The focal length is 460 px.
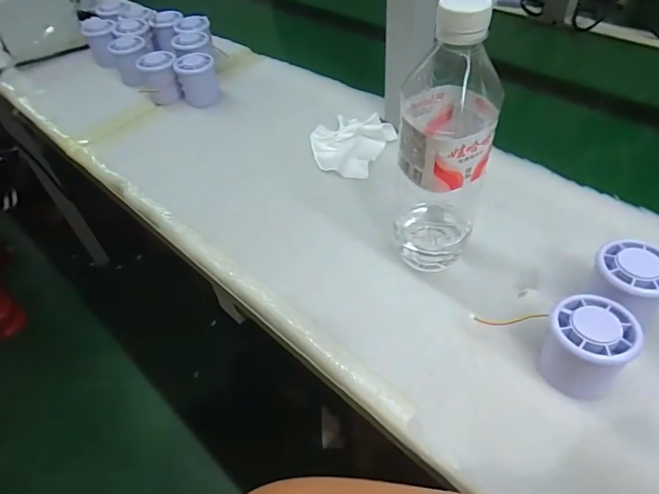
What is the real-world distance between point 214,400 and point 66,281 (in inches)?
30.23

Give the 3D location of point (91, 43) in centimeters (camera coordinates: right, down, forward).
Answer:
(-40.0, -34.1, 76.6)

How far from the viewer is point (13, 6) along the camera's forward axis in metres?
0.78

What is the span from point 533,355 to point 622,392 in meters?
0.06

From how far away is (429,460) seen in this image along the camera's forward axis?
0.32 meters

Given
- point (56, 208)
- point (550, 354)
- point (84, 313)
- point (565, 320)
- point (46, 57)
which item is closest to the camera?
point (565, 320)

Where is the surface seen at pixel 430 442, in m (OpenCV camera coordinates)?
(0.071, 0.137, 0.321)

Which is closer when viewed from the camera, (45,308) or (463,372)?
(463,372)

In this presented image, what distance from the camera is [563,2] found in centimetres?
78.0

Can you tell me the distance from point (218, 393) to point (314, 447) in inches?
10.16

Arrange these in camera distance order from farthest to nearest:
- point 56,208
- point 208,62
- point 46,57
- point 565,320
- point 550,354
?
point 56,208 → point 46,57 → point 208,62 → point 550,354 → point 565,320

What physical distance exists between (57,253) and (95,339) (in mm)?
337

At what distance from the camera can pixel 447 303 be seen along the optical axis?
398 mm

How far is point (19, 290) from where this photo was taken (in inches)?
54.21

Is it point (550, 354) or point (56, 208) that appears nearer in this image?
point (550, 354)

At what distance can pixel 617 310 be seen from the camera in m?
0.32

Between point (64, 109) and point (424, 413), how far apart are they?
0.74 metres

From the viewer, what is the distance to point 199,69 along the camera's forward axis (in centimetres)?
63.5

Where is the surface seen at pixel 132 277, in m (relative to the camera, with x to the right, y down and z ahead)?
(-0.645, 0.099, 1.494)

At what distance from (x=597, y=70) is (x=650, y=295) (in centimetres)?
50.6

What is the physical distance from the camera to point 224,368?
3.559 ft

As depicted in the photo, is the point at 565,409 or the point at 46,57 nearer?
the point at 565,409

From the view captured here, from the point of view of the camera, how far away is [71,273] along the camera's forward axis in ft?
4.87
